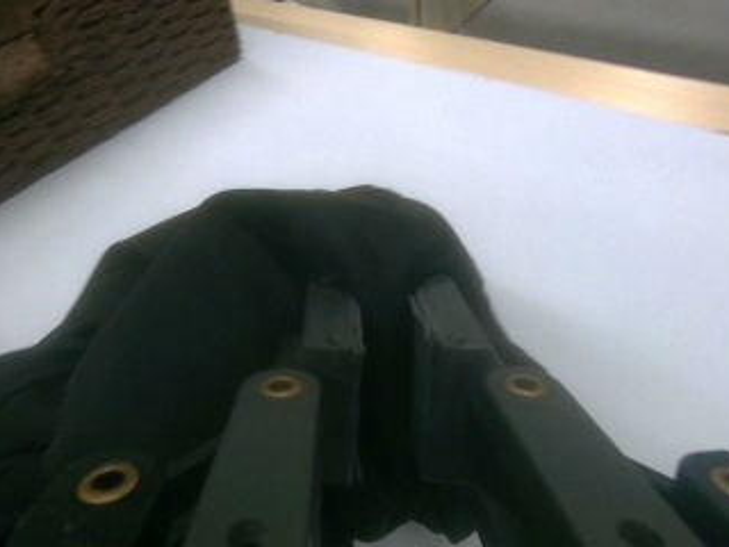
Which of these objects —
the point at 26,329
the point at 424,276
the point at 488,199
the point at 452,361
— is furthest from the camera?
the point at 488,199

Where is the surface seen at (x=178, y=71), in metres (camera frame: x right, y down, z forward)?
(-0.139, -0.151, 0.361)

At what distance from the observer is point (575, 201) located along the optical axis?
0.890 feet

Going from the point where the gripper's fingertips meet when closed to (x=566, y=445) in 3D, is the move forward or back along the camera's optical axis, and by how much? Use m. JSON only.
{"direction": "back", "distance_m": 0.054}

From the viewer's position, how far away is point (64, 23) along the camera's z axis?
284 millimetres

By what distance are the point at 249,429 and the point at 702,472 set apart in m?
0.053

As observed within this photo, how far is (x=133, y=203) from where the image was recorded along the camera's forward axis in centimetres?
29.0

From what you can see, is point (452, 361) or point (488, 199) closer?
point (452, 361)

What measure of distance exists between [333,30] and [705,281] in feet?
1.228

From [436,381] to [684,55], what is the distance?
6.409 feet

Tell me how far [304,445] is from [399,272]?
0.154 ft

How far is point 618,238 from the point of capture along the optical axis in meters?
0.253

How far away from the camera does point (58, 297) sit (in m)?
0.245

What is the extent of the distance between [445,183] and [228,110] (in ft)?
0.564

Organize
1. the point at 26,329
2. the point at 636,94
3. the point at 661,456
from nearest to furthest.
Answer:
the point at 661,456
the point at 26,329
the point at 636,94

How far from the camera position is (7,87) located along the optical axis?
0.273m

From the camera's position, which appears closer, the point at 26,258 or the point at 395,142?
the point at 26,258

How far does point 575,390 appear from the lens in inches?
7.92

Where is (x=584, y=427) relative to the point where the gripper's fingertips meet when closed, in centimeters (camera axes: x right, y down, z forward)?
(2.6, 1.2, -5.0)

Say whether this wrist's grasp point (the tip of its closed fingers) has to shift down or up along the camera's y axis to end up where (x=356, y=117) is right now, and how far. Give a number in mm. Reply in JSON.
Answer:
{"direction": "up", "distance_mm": 113}

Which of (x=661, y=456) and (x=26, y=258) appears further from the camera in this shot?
(x=26, y=258)

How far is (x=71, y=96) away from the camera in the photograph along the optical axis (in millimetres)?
304

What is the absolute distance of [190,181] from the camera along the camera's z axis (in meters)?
0.301

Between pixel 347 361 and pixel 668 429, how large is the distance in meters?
0.166

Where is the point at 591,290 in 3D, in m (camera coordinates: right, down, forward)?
(0.103, 0.008, 0.233)

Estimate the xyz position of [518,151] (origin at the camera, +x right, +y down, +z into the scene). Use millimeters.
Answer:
(91, -73, 302)

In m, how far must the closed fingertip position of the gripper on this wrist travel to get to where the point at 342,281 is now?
0.017
